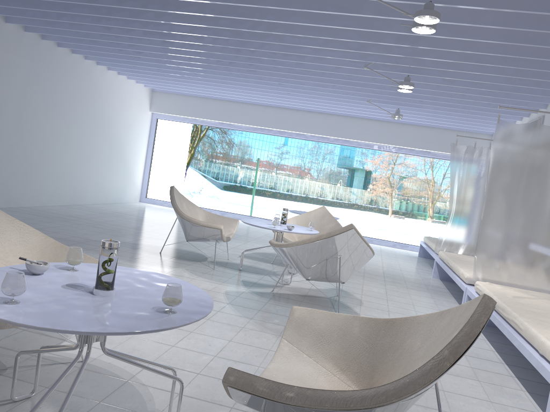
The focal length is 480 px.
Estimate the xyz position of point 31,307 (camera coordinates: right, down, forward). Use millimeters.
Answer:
(-716, 299, 1400)

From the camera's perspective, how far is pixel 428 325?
1.77m

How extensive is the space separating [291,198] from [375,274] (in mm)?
5675

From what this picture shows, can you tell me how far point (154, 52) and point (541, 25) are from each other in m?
4.74

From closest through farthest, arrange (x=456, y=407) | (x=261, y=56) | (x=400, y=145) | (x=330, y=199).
(x=456, y=407)
(x=261, y=56)
(x=400, y=145)
(x=330, y=199)

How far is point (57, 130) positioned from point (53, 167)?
0.59 meters

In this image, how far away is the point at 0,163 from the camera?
6518 millimetres

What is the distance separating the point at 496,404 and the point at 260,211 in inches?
368

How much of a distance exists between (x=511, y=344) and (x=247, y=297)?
7.07ft

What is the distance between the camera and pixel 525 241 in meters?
4.26

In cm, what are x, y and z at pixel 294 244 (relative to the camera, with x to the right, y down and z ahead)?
(16, 31, 386)

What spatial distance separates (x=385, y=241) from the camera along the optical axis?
9.56m

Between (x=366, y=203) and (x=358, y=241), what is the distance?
297 inches

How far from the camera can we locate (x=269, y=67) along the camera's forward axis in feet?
21.6

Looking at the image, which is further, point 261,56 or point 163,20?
point 261,56

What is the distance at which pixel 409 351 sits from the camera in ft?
5.77

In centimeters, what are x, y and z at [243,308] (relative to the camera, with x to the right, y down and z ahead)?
(-24, 78, 363)

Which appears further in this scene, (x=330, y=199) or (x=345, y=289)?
(x=330, y=199)

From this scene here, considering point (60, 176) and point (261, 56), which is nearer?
point (261, 56)

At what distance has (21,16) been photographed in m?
5.76

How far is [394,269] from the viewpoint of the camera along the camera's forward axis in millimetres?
6783

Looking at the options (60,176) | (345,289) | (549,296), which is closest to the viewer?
(549,296)

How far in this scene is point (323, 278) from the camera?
4.01 m
